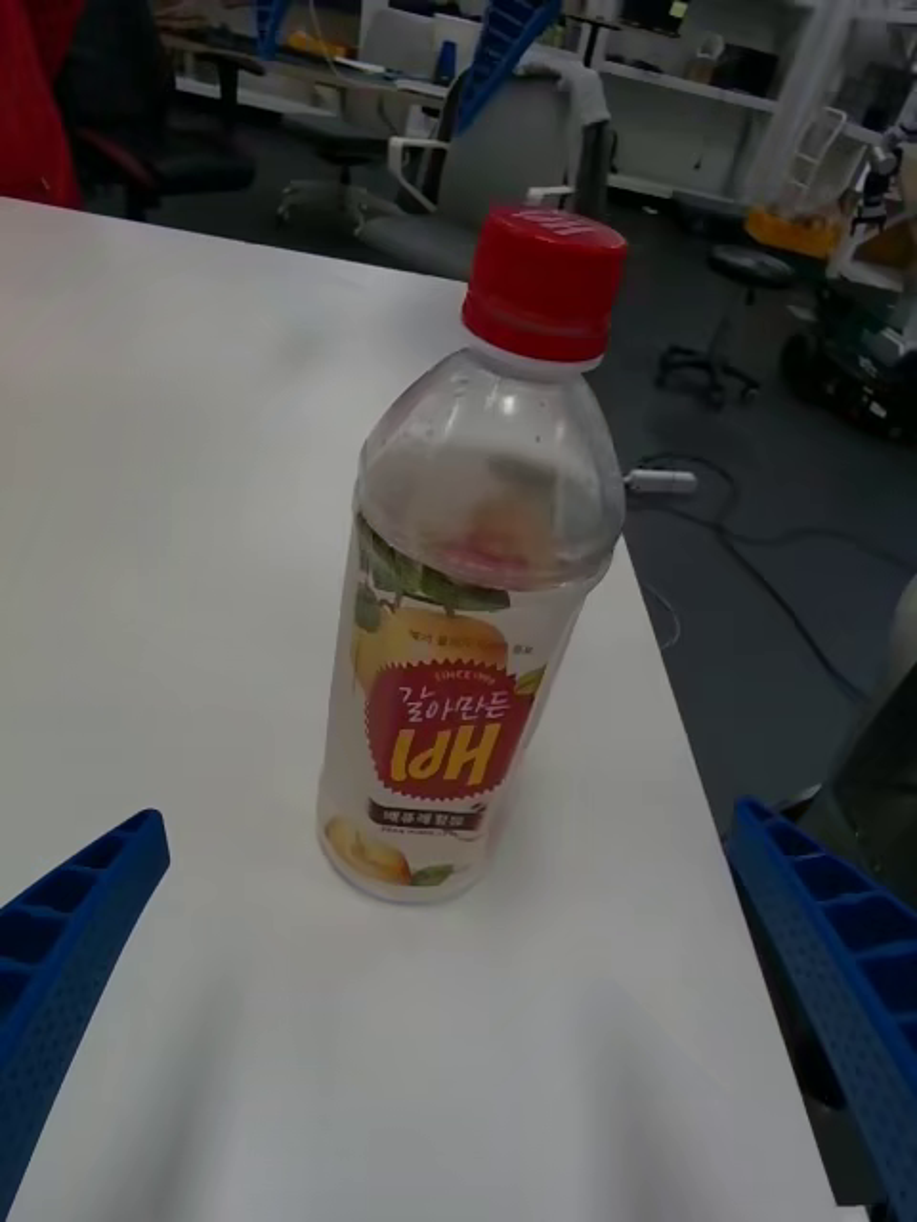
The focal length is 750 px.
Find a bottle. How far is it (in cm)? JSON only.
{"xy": [478, 524], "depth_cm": 16.3}
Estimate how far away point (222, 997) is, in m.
0.23
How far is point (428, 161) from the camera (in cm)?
258.3
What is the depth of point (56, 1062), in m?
0.10
